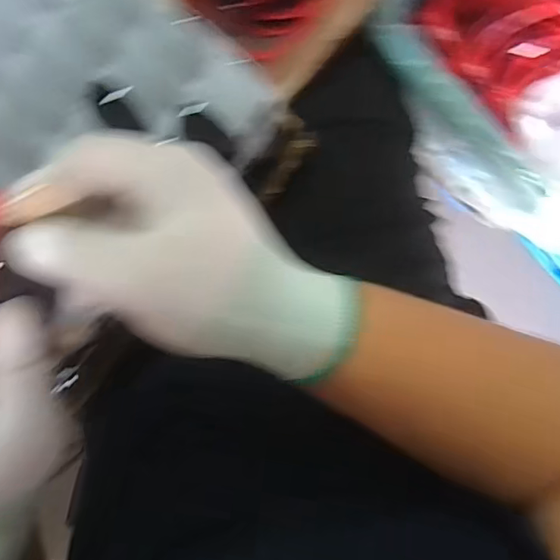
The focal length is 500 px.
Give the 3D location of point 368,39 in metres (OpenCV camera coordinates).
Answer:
(0.083, -0.234, 0.478)

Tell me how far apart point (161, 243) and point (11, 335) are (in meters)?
0.081

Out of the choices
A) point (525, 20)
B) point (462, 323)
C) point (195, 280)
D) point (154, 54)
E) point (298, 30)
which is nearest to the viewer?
point (195, 280)

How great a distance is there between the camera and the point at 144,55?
351 mm

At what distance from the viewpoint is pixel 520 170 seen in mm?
509

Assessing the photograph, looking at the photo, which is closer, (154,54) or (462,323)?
(462,323)

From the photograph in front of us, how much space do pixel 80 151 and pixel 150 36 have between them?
0.667 feet

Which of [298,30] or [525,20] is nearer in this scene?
[298,30]

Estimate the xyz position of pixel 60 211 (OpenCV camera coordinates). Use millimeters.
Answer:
(-91, -28, 193)

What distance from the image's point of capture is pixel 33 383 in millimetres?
223

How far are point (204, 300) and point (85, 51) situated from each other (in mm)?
260

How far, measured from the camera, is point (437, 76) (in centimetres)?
48.8

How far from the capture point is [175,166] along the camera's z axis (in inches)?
7.89

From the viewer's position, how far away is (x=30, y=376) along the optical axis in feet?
0.721

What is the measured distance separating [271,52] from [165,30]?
104 mm

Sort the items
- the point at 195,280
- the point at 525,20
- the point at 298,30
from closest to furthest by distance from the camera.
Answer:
the point at 195,280 → the point at 298,30 → the point at 525,20

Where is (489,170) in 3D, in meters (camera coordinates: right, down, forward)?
(0.212, -0.114, 0.528)

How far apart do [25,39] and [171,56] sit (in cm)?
11.1

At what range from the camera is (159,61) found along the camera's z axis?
0.352m

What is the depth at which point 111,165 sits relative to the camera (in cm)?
19.4

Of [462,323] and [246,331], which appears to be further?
[462,323]

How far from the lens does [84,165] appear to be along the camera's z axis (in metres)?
0.193

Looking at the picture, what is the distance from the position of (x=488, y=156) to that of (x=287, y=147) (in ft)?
0.723
